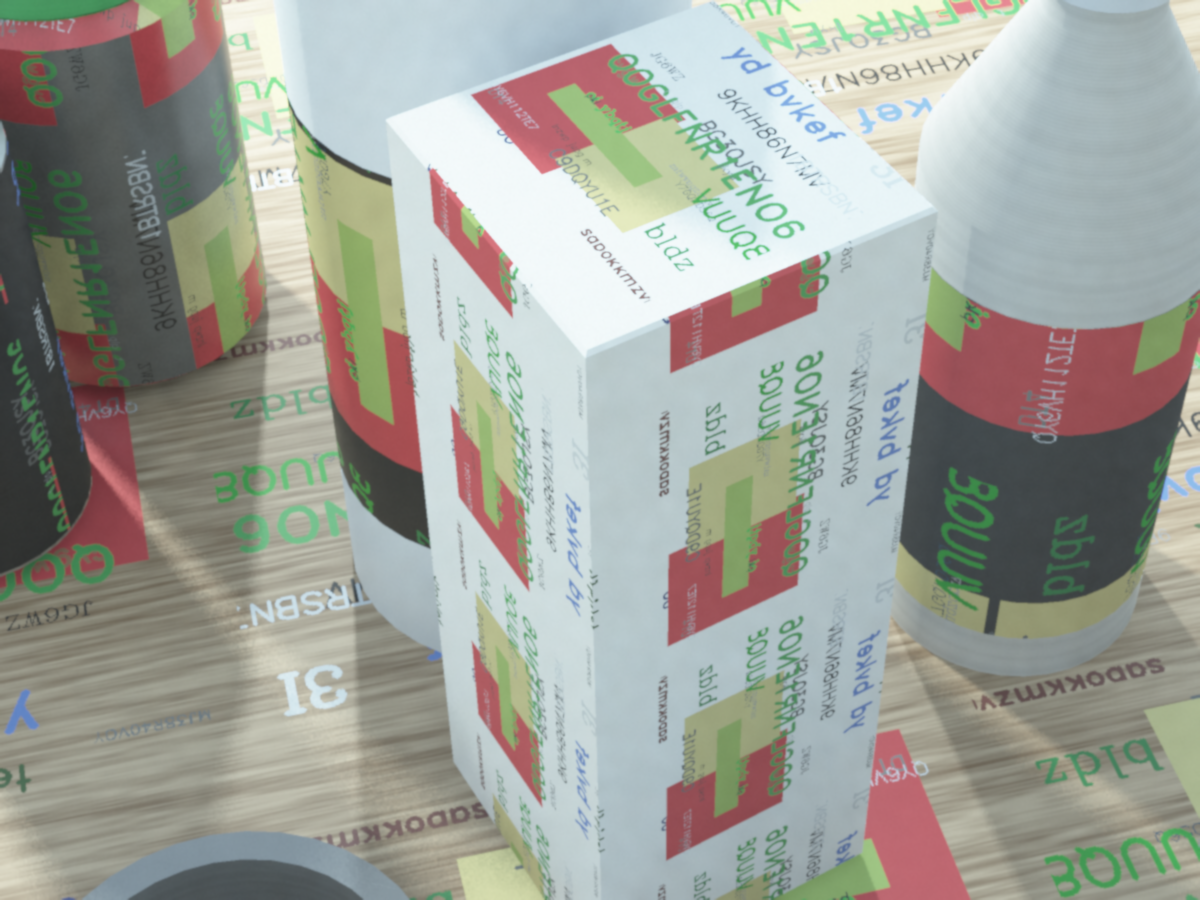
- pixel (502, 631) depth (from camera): 474 mm.
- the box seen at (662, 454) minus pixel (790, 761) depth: -93 mm.
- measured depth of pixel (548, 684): 459 mm.
